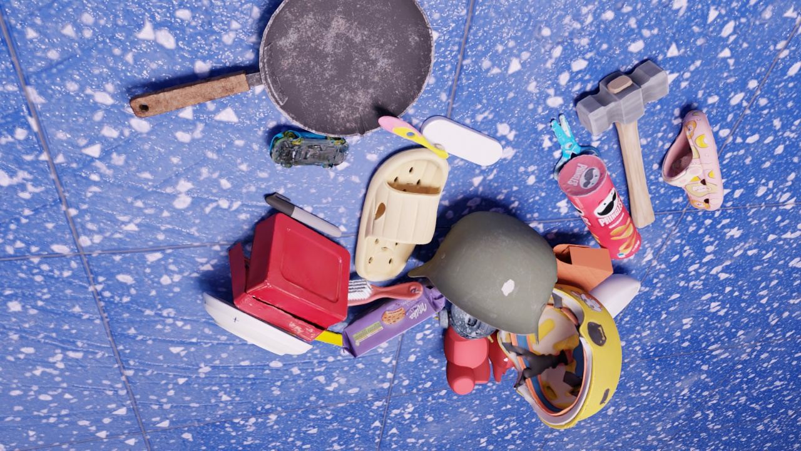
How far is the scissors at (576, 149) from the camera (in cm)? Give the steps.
Edge pixels: (562, 113), (555, 179)
Physical span across the line of sight: about 10.0 cm
Span in pixels = sqrt((562 - 555)^2 + (179 - 113)^2) = 66 px
Focal length: about 570 px
Depth = focal length * physical span / span in pixels = 570 * 10.0 / 66 = 86.4 cm
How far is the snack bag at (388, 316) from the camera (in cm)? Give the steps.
Edge pixels: (343, 345), (441, 293)
Physical span across the line of sight: about 18.9 cm
Span in pixels = sqrt((441 - 343)^2 + (345 - 293)^2) = 111 px
Depth = focal length * physical span / span in pixels = 570 * 18.9 / 111 = 97.1 cm
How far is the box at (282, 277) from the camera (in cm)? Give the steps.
Edge pixels: (290, 217), (291, 333)
Physical span across the line of sight: about 16.8 cm
Span in pixels = sqrt((291 - 290)^2 + (333 - 217)^2) = 116 px
Depth = focal length * physical span / span in pixels = 570 * 16.8 / 116 = 82.6 cm
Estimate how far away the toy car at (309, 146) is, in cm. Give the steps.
Edge pixels: (269, 148), (348, 149)
Physical span across the line of sight: about 10.2 cm
Span in pixels = sqrt((348 - 269)^2 + (149 - 148)^2) = 79 px
Depth = focal length * physical span / span in pixels = 570 * 10.2 / 79 = 73.6 cm
